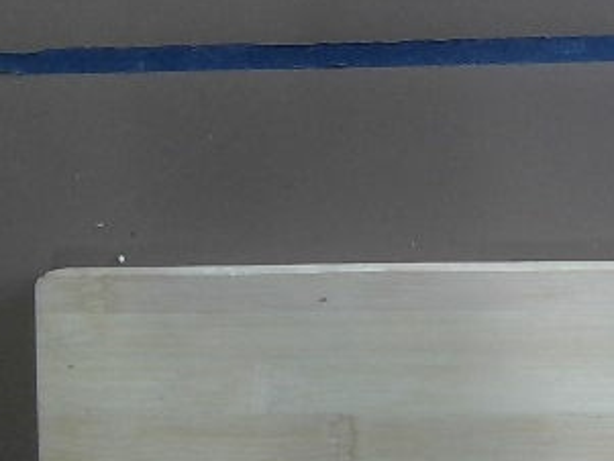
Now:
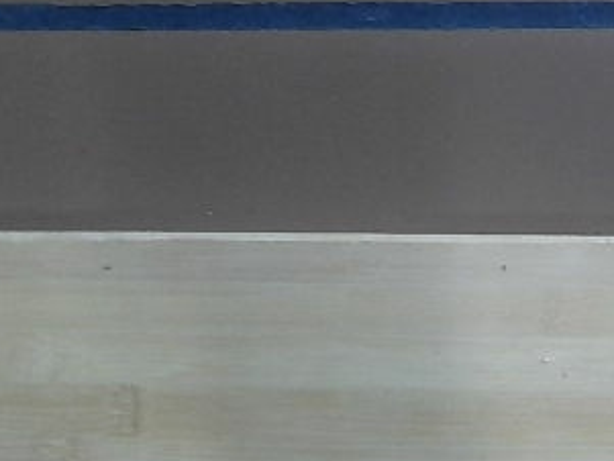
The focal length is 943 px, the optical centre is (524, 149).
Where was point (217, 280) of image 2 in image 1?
[430, 310]
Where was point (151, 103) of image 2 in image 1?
[356, 138]
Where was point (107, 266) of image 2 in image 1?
[322, 298]
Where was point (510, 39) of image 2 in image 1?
out of view
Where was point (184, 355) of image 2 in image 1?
[399, 384]
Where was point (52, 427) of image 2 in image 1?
[270, 457]
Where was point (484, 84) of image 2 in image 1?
out of view
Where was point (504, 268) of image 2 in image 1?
out of view
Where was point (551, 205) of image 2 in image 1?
out of view
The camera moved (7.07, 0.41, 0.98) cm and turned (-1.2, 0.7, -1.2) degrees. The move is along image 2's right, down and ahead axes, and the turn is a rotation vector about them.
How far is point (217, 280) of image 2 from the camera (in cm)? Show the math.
Match in image 1: (430, 310)
Lens distortion: small
With the camera's turn undone = (430, 310) rotated by (1.2, -0.7, 1.2) degrees = (416, 288)
Disparity in x = 416 - 217 = 199 px
Pixels from centre = 416 - 524 = -108 px
Depth = (focal length · move right - pixels from centre · move ahead) / disparity = (943 · 7.07 - (-108) · 0.98) / 199 = (6667.01 - (-105.84)) / 199 = 6772.85 / 199 = 34.0 cm
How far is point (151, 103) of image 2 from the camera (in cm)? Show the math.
Match in image 1: (356, 138)
Lens distortion: small
With the camera's turn undone = (356, 138) rotated by (1.2, -0.7, 1.2) degrees = (344, 115)
Disparity in x = 344 - 151 = 193 px
Pixels from centre = 344 - 524 = -180 px
Depth = (focal length · move right - pixels from centre · move ahead) / disparity = (943 · 7.07 - (-180) · 0.98) / 193 = (6667.01 - (-176.4)) / 193 = 6843.41 / 193 = 35.5 cm
